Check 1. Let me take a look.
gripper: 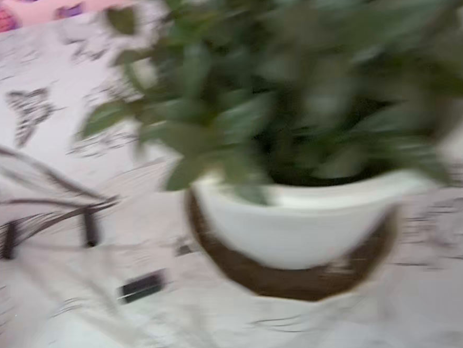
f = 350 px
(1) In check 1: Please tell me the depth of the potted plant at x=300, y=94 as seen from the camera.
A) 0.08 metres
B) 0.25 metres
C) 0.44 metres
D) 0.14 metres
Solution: D)
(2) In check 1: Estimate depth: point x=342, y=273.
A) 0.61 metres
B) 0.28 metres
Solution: B)
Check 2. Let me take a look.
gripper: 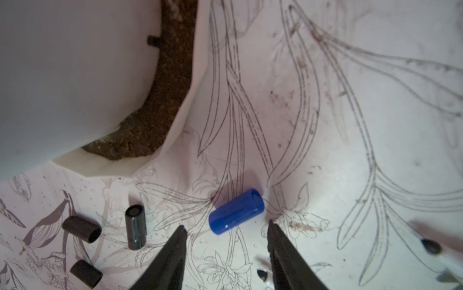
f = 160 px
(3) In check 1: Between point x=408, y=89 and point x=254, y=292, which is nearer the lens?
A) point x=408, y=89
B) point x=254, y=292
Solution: A)
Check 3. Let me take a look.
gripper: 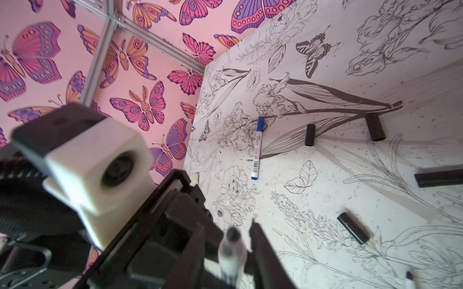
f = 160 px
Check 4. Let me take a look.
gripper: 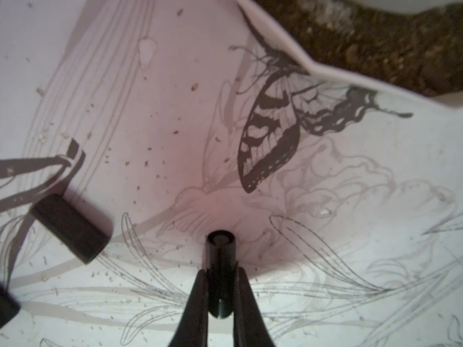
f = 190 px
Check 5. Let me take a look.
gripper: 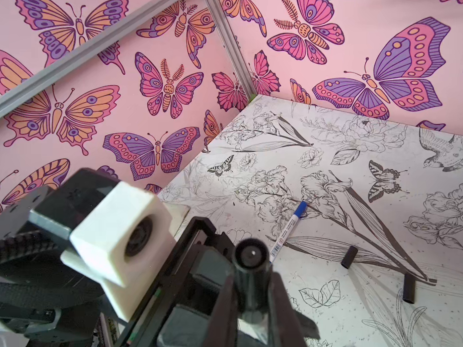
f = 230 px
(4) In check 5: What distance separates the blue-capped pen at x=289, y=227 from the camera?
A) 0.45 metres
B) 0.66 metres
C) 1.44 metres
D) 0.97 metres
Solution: A)
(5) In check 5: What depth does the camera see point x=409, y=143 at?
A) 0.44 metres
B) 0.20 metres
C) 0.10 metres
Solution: A)
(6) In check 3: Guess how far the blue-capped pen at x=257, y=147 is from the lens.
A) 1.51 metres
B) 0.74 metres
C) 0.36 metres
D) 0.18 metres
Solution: C)
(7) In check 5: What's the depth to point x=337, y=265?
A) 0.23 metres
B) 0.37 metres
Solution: B)
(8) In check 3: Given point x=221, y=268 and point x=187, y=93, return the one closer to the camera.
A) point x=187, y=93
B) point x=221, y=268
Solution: B)
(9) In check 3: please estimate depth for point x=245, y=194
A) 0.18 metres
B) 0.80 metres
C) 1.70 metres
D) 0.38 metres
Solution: D)
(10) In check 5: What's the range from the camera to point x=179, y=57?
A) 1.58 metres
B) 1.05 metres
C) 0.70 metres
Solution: C)
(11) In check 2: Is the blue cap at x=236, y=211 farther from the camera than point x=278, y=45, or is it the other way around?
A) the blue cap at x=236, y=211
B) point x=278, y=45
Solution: A)
